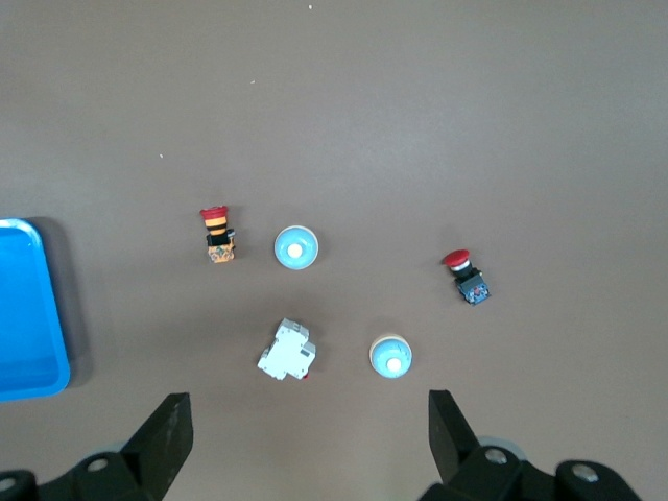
The camera is separated from the blue tray at (42,366) by 611 millimetres.
The white breaker at (287,352) has a depth from the camera of 587 millimetres.
The real-world distance between point (291,241) and point (392,110) is approximately 235 millimetres.
Point (317,329) lies at roughly 619 millimetres from the camera.
Relative to the camera, point (157,447) sits at a depth of 120 millimetres.
